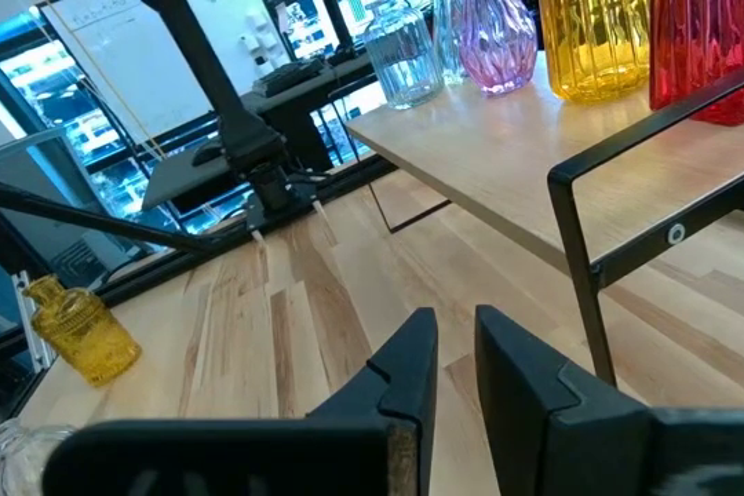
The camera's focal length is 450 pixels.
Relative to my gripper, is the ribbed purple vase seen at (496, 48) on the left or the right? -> right
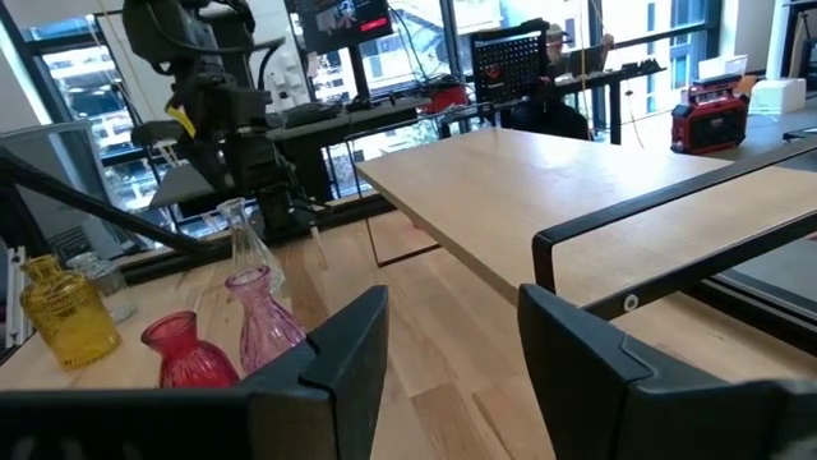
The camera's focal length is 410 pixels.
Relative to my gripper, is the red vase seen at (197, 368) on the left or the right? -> left
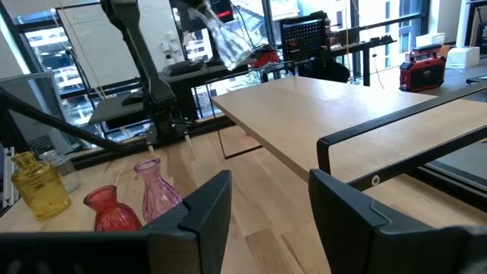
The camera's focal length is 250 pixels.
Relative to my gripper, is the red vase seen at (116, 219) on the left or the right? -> left
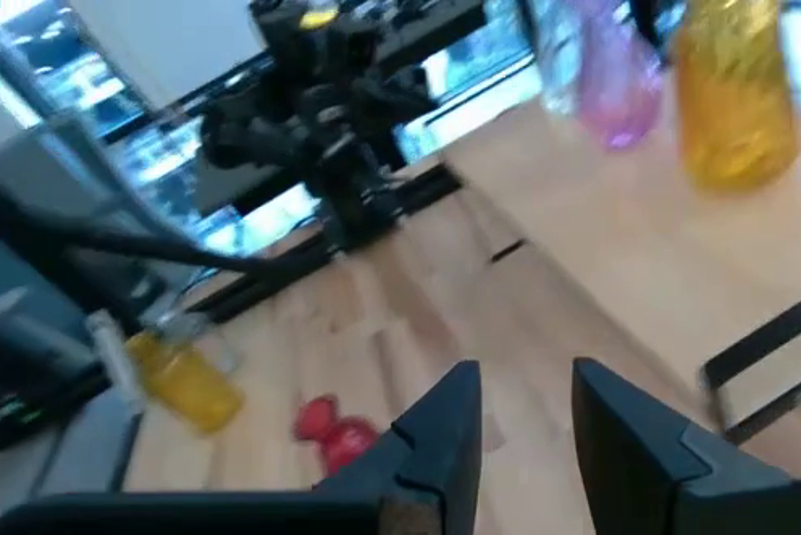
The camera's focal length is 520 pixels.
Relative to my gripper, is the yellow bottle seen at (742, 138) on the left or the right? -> right
